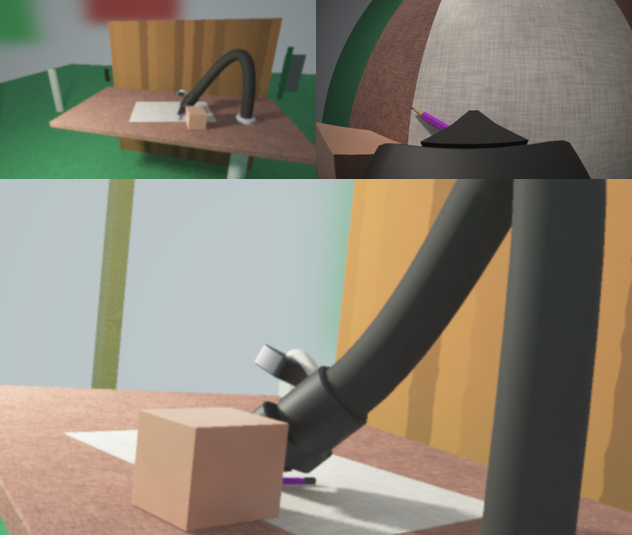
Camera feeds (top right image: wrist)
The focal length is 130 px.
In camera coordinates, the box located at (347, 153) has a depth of 4.9 cm.
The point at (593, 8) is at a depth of 9.5 cm.
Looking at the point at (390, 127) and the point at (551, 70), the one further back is the point at (390, 127).
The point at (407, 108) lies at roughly 13.1 cm from the camera.
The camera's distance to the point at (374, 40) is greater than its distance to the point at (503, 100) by 150.3 cm.
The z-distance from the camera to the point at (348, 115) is 138.8 cm.
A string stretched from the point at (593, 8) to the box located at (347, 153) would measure 26.0 cm.
